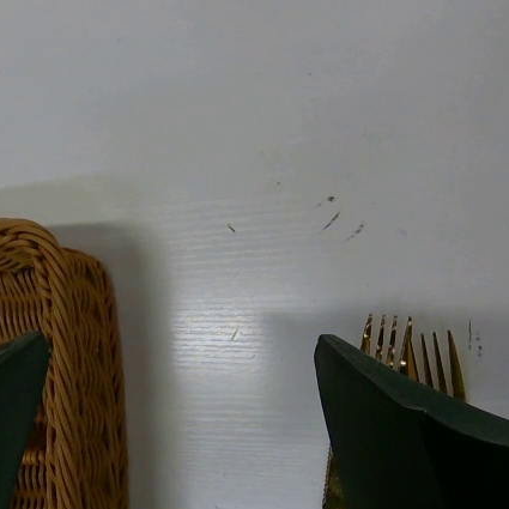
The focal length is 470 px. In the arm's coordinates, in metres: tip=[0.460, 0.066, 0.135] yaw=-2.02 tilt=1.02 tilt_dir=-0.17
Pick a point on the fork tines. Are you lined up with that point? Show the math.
Fork tines: at (408, 347)
Where the gripper would land if lowered vertically: (275, 338)
Offset right in the picture ≈ 0.066 m
Offset up in the picture ≈ -0.004 m
Picture right, in the arm's axes = (cos(yaw), sin(yaw)) = (cos(-2.02), sin(-2.02)) = (-0.434, -0.901)
Picture up, in the arm's axes = (-sin(yaw), cos(yaw)) = (0.901, -0.434)
Move = offset right · picture right + offset up · picture up = 0.066 · (-0.434, -0.901) + (-0.004) · (0.901, -0.434) = (-0.032, -0.058) m
New position = tip + move = (0.460, 0.066) + (-0.032, -0.058) = (0.428, 0.008) m
Distance to move = √((-0.032)² + (-0.058)²) = 0.066 m
Lined up (within 0.02 m)? 0.066 ≥ 0.02, so no
